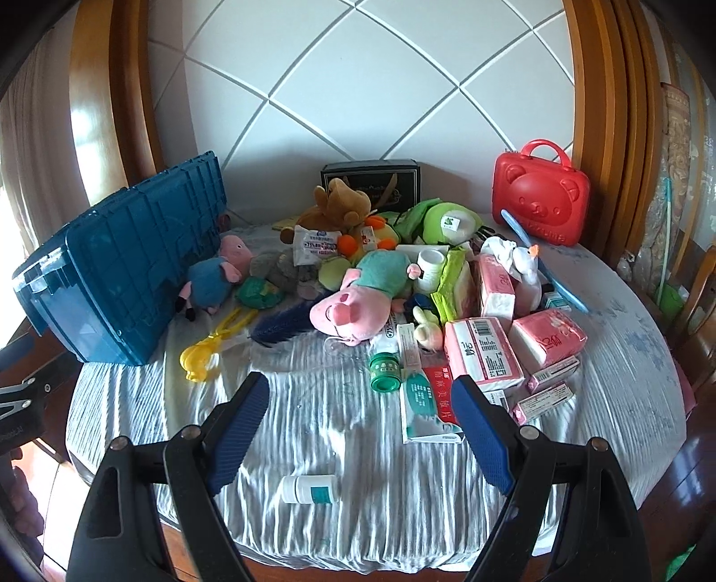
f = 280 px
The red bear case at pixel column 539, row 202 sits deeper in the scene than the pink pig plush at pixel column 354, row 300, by 189 mm.
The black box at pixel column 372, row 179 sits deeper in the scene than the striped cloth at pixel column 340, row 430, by 386 mm.
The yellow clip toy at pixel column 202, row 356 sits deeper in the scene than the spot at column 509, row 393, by 60 mm.
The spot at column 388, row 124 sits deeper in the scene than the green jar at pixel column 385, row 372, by 366 mm.
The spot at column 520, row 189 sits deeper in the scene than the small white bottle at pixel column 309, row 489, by 379 mm.
